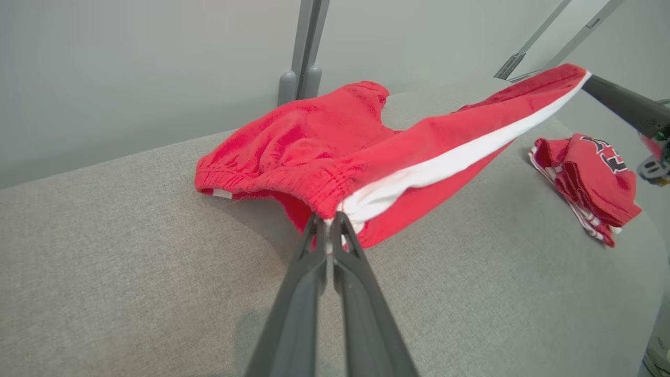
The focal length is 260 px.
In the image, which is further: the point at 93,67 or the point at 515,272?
the point at 93,67

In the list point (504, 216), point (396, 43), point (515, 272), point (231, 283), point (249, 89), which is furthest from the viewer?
point (396, 43)

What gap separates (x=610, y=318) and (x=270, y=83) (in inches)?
26.83

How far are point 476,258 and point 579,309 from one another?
151 millimetres

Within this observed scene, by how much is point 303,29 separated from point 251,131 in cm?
36.7

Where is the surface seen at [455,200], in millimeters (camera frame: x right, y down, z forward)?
(147, 3, 308)

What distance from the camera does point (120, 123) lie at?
455 mm

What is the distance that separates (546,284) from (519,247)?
0.048 meters

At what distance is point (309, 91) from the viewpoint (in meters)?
0.647

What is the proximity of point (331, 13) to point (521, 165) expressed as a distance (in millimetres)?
459

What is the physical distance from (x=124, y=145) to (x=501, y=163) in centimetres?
66.6

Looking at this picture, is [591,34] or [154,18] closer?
[154,18]

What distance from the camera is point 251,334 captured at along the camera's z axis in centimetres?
19.1

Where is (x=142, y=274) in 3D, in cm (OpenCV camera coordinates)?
(-14.8, 5.9, 19.6)

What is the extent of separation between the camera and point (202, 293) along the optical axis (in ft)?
0.649

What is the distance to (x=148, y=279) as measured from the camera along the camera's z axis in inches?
7.67

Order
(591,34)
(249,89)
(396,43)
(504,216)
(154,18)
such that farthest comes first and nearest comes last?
(591,34) > (396,43) > (249,89) > (154,18) > (504,216)

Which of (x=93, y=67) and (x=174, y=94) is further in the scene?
(x=174, y=94)

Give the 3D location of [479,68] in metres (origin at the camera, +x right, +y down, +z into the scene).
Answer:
(0.559, -0.495, 0.967)

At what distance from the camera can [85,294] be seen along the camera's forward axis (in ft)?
0.593

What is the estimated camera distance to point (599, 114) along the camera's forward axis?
2.922ft

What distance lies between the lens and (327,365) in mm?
185

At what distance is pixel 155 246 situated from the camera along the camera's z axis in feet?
0.684
